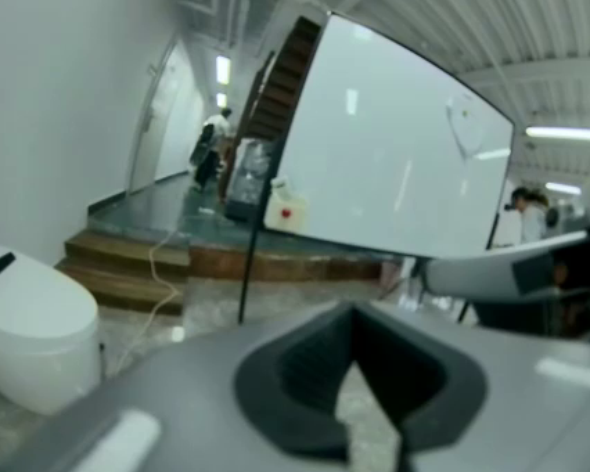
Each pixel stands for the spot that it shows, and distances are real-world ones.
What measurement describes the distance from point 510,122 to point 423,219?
0.871 m

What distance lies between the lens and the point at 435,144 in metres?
0.705

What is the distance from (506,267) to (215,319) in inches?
64.91

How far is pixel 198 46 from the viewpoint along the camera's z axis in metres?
2.578

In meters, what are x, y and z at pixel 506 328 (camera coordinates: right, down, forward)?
(0.142, 0.076, 0.098)

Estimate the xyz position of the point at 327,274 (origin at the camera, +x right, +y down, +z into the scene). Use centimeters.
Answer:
(34.0, 42.5, 226.0)

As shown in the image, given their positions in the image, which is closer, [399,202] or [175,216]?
[399,202]

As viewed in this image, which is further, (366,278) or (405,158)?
(366,278)

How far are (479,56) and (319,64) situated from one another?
2350mm

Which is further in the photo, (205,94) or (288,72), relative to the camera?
(205,94)

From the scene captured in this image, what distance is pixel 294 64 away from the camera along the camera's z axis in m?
2.184

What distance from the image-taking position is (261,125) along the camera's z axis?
3033 mm

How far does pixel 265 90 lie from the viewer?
99.98 inches

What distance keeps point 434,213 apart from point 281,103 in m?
2.807

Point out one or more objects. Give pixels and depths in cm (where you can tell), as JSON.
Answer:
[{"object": "white rounded bin", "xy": [15, 321]}, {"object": "whiteboard", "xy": [376, 164], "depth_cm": 72.3}]

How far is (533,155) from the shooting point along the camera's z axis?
2186mm

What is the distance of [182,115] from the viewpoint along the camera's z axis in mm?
3494

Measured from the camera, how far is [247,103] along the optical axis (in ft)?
10.046
